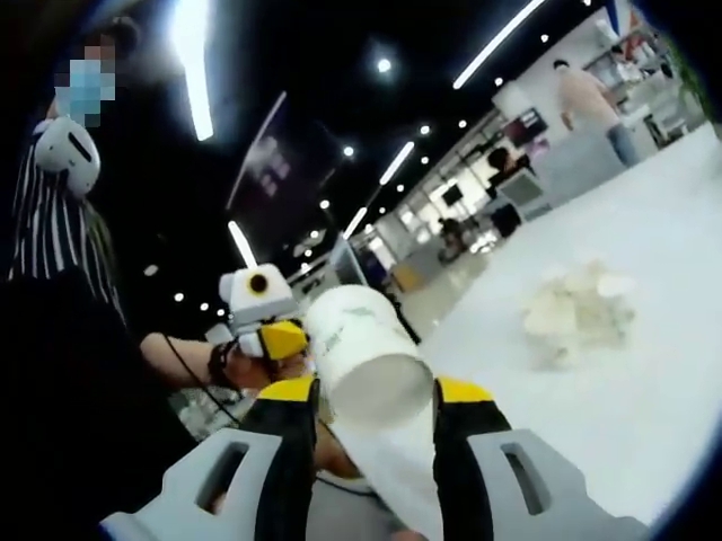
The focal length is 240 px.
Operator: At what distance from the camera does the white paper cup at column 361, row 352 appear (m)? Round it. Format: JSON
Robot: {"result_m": 0.11}
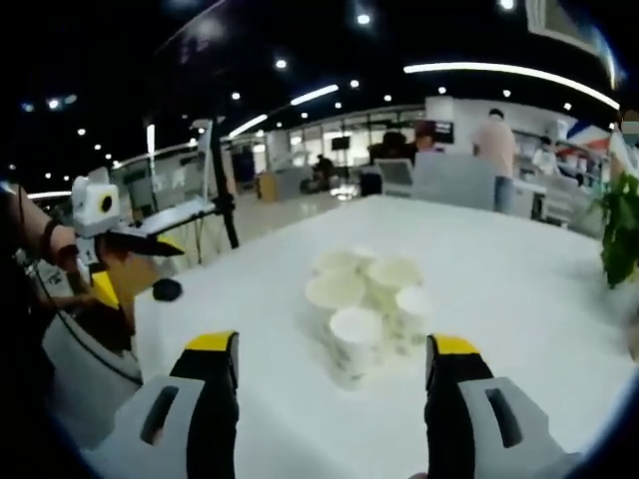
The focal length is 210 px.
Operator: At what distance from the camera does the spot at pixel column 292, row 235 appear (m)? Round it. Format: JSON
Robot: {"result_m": 0.69}
